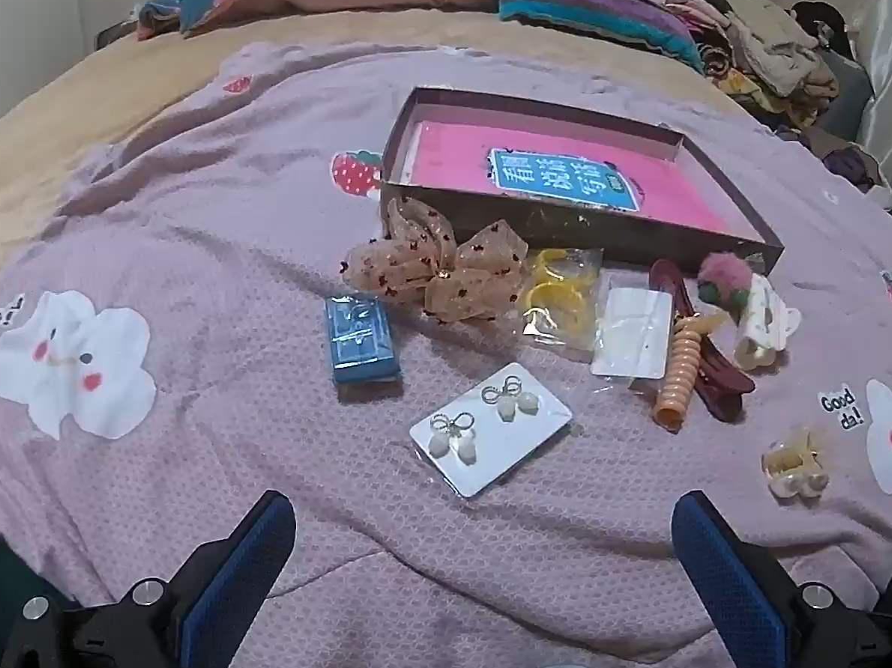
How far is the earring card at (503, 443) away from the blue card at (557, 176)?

26.9 centimetres

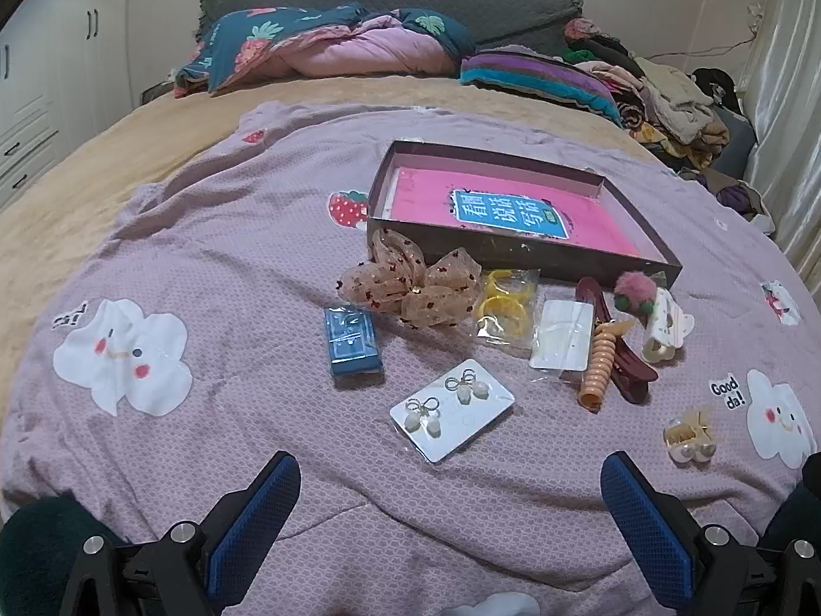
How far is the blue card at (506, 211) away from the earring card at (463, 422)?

27.1 centimetres

